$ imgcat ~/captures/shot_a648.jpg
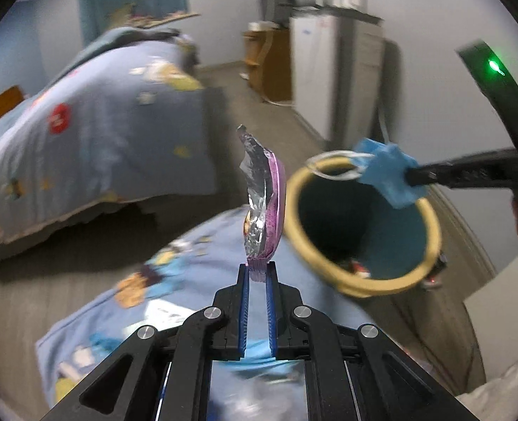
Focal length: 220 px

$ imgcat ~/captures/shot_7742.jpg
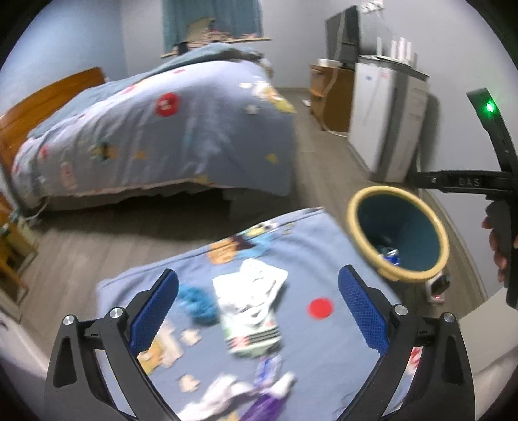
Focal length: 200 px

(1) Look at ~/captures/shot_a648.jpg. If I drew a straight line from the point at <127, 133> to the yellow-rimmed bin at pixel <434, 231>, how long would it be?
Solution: 58.3 cm
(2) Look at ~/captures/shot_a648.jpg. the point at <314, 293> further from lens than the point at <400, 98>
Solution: nope
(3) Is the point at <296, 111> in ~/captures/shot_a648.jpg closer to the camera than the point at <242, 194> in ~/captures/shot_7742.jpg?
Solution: nope
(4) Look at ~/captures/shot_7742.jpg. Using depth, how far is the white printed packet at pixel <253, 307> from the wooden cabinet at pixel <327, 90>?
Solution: 139.3 cm
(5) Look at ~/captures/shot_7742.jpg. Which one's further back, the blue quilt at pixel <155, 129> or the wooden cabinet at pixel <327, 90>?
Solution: the wooden cabinet
